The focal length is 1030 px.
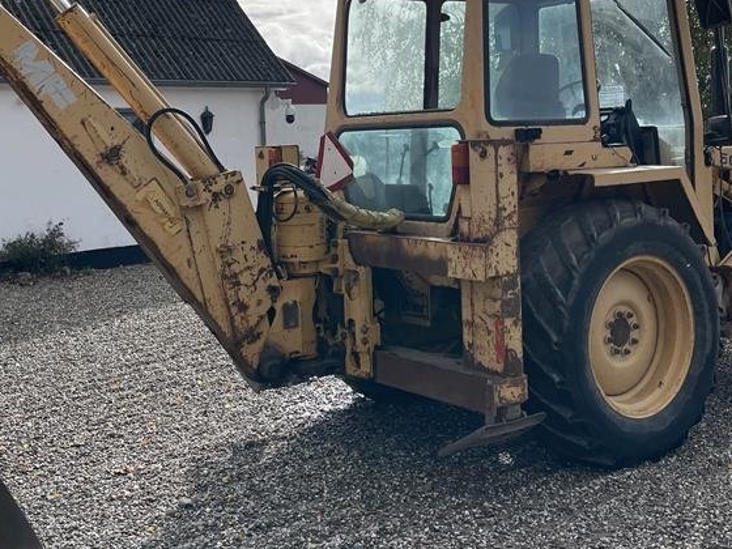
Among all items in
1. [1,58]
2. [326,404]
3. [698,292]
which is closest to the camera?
[1,58]

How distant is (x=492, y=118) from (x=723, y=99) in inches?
61.3

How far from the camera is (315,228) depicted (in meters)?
4.99

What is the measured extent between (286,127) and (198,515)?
10.7 meters

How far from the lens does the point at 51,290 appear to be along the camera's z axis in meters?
11.3

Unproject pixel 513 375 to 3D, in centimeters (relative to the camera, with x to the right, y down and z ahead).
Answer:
(64, 44, 455)

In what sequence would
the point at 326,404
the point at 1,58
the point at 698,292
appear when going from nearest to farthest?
the point at 1,58 → the point at 698,292 → the point at 326,404

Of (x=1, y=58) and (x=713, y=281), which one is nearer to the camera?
(x=1, y=58)

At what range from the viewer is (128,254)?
1348cm

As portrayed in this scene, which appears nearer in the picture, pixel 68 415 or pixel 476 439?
pixel 476 439

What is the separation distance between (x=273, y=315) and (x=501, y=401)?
1.14m

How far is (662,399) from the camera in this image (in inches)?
204

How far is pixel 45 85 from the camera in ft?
14.5

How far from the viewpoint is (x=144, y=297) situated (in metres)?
10.8

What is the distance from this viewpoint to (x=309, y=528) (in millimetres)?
4423

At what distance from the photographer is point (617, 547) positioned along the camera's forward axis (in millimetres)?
4126

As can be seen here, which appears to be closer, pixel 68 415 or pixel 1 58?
pixel 1 58

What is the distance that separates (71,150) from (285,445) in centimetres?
197

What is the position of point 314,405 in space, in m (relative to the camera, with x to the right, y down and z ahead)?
(-0.31, 0.78, 6.25)

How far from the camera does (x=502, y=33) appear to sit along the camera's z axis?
495 cm

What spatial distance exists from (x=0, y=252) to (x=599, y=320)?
900cm

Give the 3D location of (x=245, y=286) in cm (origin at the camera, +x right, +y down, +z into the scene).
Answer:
(-56, 5, 475)

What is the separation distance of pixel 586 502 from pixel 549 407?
0.44 metres
